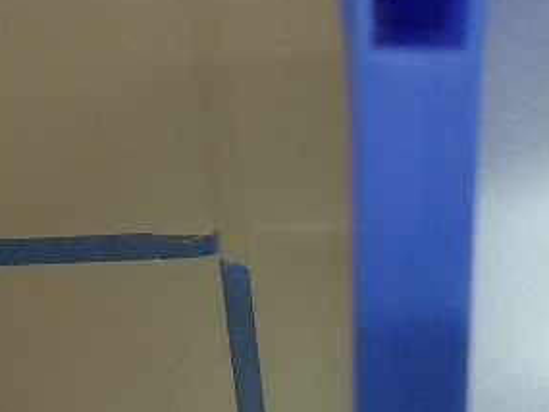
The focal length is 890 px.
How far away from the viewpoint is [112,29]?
0.303m

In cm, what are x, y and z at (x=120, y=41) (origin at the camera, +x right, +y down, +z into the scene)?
(-5.1, -5.5, 30.3)

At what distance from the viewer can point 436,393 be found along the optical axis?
9.6 cm

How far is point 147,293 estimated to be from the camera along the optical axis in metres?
0.326

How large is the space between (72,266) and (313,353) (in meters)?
0.092

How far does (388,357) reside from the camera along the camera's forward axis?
9.5cm

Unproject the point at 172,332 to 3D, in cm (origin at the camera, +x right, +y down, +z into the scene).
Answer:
(-3.7, 4.6, 32.8)

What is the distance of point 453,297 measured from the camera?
0.093 metres

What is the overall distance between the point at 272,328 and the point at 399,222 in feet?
0.774

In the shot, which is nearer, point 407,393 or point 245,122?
point 407,393

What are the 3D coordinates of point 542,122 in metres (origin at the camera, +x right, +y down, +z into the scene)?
(0.077, -0.024, 0.250)

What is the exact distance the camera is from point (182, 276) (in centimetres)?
32.2

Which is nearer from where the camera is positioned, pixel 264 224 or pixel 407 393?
pixel 407 393

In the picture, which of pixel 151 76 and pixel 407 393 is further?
pixel 151 76

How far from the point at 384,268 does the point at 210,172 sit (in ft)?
0.727

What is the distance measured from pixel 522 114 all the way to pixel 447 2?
17.0cm

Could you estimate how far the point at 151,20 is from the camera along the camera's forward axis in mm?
300

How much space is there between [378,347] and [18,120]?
9.71 inches

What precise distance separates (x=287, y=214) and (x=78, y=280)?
81mm

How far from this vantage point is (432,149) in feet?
0.288

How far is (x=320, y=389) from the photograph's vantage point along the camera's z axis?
0.325 m
